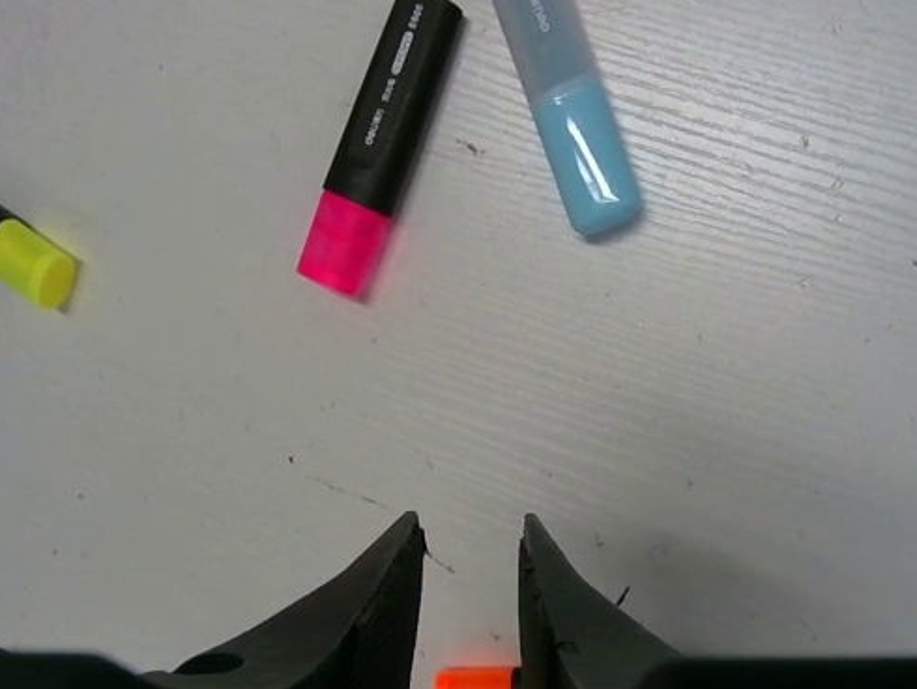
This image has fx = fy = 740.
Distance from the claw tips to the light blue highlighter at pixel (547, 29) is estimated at 16.9 cm.
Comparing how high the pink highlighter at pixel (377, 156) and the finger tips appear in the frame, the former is higher.
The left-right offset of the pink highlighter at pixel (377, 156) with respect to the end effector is 3.7 cm left.
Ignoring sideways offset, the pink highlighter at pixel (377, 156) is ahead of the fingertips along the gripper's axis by 15.5 cm.
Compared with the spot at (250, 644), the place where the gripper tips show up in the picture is higher.
